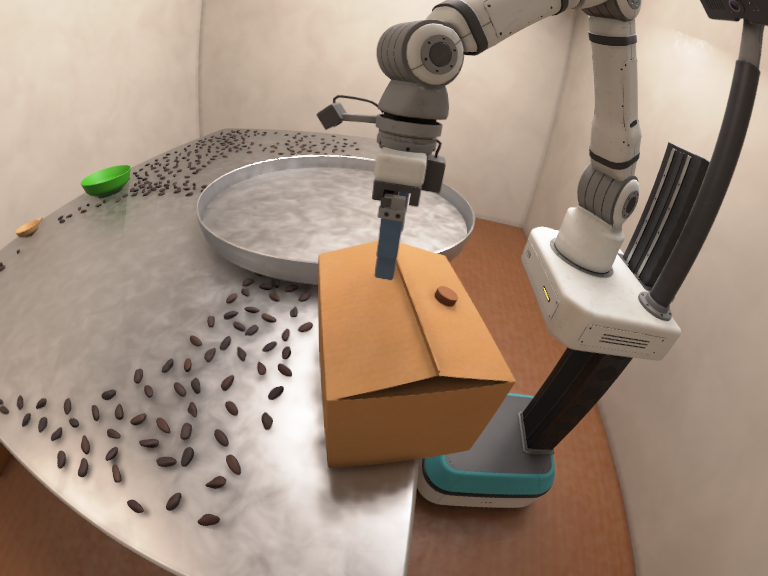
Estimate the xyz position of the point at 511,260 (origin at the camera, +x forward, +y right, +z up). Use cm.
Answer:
(268.6, 108.1, 23.3)

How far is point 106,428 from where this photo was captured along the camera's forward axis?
381 millimetres

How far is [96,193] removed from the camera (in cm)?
101.3

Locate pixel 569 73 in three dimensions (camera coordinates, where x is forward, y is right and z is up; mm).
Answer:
(2247, 1671, 1932)

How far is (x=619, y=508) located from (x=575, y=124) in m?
2.66

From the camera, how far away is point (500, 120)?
8.926ft

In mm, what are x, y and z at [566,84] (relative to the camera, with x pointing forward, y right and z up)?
(2324, 1659, 1850)

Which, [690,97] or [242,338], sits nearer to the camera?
[242,338]

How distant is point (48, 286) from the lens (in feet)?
1.96

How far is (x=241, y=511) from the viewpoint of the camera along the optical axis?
1.138ft

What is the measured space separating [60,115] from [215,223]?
6.692 feet

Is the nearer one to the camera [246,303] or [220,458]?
[220,458]

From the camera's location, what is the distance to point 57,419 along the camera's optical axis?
0.35 m

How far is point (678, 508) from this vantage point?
2.340ft

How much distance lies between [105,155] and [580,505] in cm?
377.9

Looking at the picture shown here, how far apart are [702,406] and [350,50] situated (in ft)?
11.40

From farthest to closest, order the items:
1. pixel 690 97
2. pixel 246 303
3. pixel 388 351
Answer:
pixel 690 97 > pixel 246 303 > pixel 388 351

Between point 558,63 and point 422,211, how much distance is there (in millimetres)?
2585

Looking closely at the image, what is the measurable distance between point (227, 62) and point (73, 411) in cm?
354.0

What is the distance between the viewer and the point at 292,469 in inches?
16.29

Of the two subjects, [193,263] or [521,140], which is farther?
[521,140]

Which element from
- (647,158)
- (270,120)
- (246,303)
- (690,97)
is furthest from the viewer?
(270,120)

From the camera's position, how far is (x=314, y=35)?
8.002 feet
